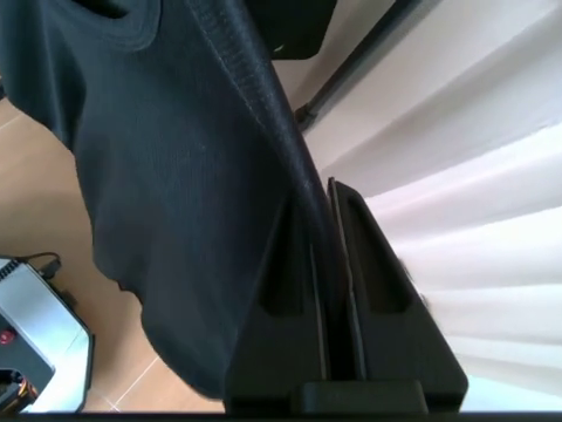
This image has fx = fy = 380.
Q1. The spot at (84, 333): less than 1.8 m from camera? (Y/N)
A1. Y

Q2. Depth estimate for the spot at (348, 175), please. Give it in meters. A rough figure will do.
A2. 1.00 m

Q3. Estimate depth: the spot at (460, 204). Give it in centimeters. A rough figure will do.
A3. 75 cm

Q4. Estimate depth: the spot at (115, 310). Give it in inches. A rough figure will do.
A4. 46 in

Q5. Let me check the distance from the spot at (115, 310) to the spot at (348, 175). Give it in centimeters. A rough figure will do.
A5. 80 cm

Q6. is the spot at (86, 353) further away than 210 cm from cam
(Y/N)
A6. N

